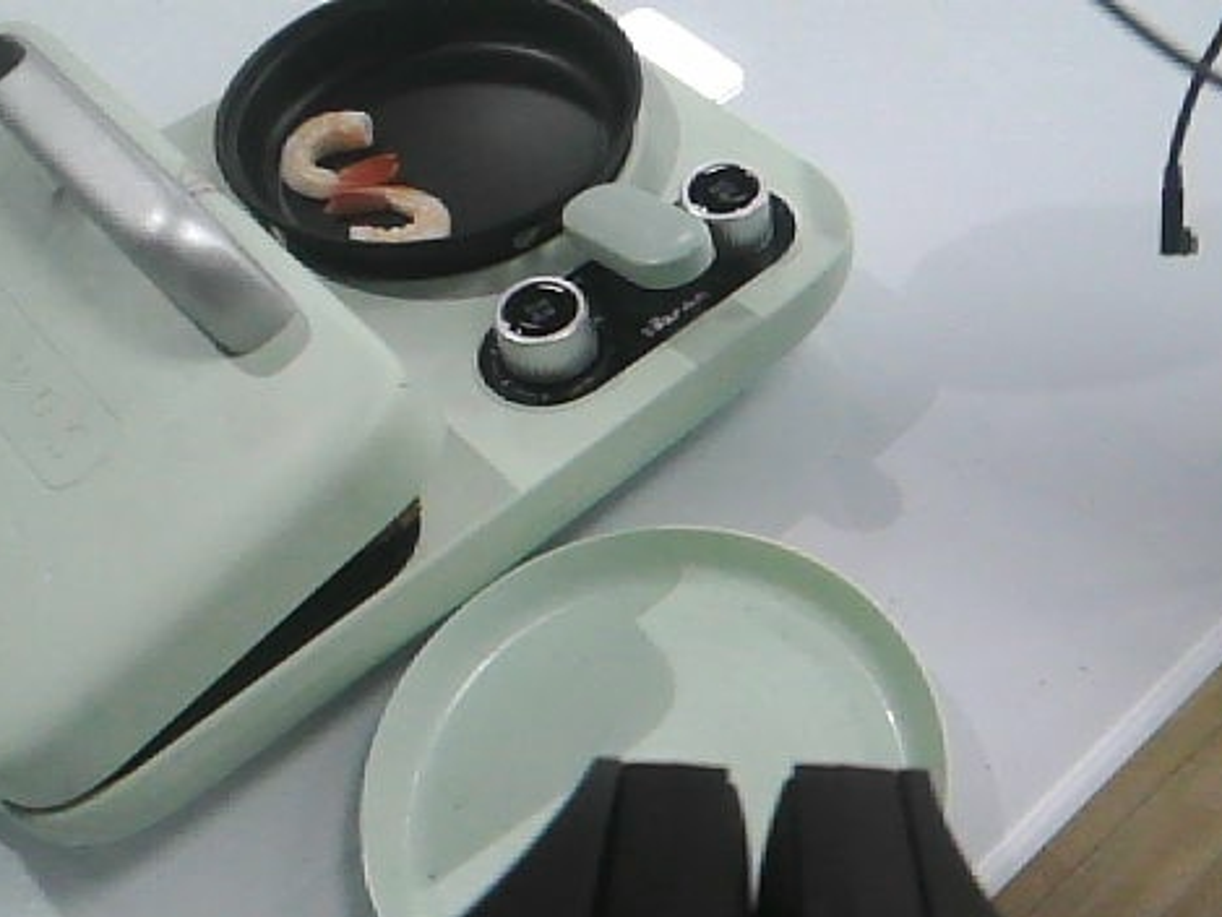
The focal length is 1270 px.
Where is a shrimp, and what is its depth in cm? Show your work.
Location: (329, 131)
Opposite edges: (293, 187), (351, 113)
Size in pixels = sqrt((351 - 293)**2 + (187 - 113)**2) = 94 px
True size ~ 3.9 cm
Distance = focal length * true size / size in pixels = 1270 * 3.9 / 94 = 52.7 cm
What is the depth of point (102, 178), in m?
0.35
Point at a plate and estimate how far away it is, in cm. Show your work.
Location: (642, 644)
Opposite edges: (367, 783), (899, 636)
Size in pixels = sqrt((899 - 367)**2 + (783 - 636)**2) = 552 px
True size ~ 17.6 cm
Distance = focal length * true size / size in pixels = 1270 * 17.6 / 552 = 40.5 cm
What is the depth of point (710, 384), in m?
0.45
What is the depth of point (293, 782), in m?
0.42
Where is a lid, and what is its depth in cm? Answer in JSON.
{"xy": [144, 493], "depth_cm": 35.3}
